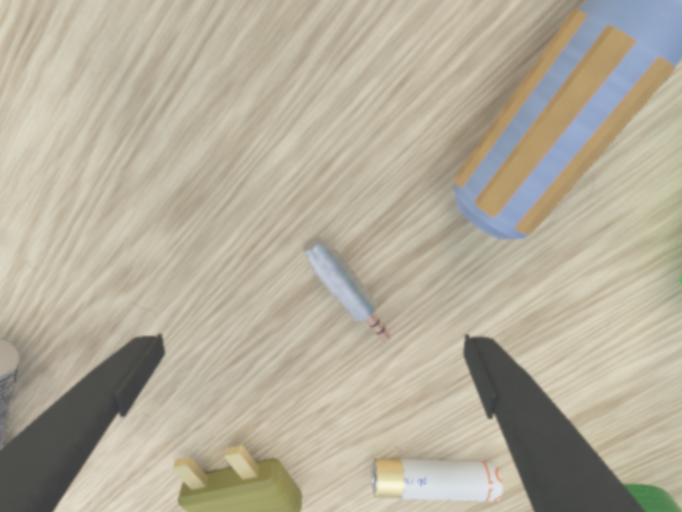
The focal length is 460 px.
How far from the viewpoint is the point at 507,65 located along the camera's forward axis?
0.102 meters

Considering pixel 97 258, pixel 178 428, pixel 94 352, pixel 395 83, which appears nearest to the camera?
pixel 395 83

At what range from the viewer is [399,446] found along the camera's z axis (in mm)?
186

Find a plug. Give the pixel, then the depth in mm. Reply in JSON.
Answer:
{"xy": [344, 284], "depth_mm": 127}

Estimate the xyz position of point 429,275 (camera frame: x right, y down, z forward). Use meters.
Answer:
(0.026, 0.006, 0.136)

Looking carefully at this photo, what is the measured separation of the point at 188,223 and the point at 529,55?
3.65 inches

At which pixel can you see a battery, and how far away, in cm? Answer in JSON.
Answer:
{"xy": [435, 479], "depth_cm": 18.1}

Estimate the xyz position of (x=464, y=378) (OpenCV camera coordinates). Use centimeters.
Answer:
(4.4, 4.3, 16.3)

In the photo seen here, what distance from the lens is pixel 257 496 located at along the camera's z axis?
0.594ft

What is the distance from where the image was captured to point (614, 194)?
121mm

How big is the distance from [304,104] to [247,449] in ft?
0.457

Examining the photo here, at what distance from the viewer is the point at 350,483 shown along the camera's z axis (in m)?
0.202

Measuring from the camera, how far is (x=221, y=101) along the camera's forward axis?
0.348ft

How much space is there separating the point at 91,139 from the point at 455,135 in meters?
0.087

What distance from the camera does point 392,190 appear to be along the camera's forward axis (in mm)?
120

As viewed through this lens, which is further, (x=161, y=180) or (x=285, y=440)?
(x=285, y=440)

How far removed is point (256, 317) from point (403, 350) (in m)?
0.050

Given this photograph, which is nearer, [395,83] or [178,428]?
[395,83]

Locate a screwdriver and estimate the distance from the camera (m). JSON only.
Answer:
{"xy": [578, 99], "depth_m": 0.086}

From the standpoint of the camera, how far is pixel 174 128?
11.0 centimetres
